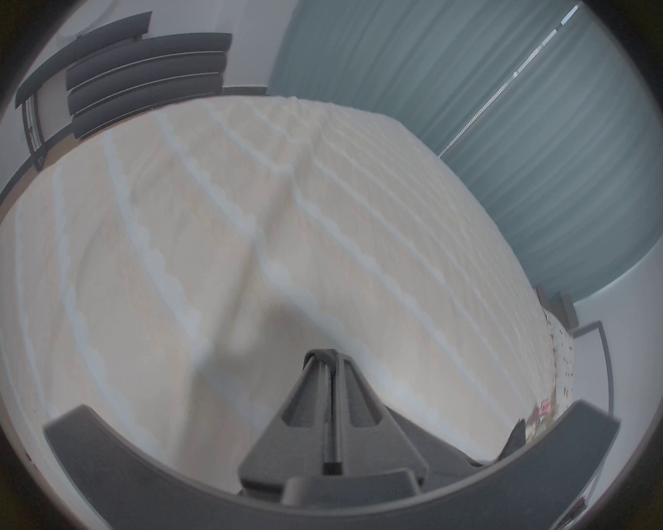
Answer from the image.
The camera sees the spot at pixel 487,185 at a depth of 0.87 metres.
The spot at pixel 303,112 is farther from the camera than the spot at pixel 416,229 by 0.04 metres.
The spot at pixel 298,341 is at a depth of 0.11 metres.
The distance between the lens and the spot at pixel 397,387 is 0.12 metres.
The z-distance from the camera to the spot at pixel 403,217 is 0.24 metres.
The camera's distance to the spot at pixel 382,332 comes out to 0.14 metres.
The 3D distance between the spot at pixel 403,217 and the spot at pixel 303,112 comes to 0.29 metres.
